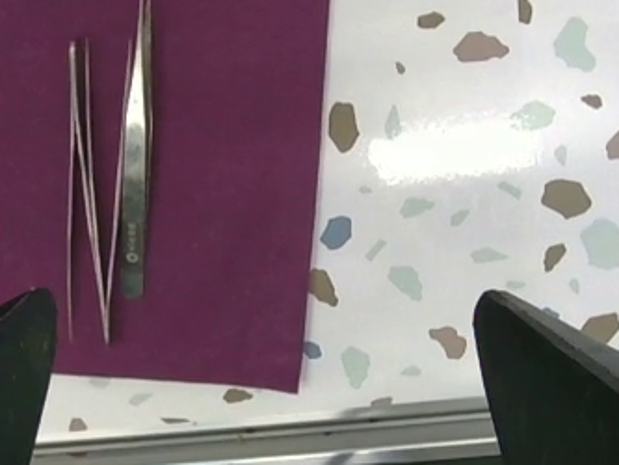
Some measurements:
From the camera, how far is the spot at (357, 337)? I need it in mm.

~330 mm

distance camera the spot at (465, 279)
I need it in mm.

~322 mm

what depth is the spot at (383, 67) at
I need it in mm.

~291 mm

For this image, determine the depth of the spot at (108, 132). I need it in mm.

~296 mm

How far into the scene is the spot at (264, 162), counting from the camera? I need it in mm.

~302 mm

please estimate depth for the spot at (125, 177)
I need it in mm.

~298 mm

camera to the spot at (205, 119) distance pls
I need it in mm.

~295 mm

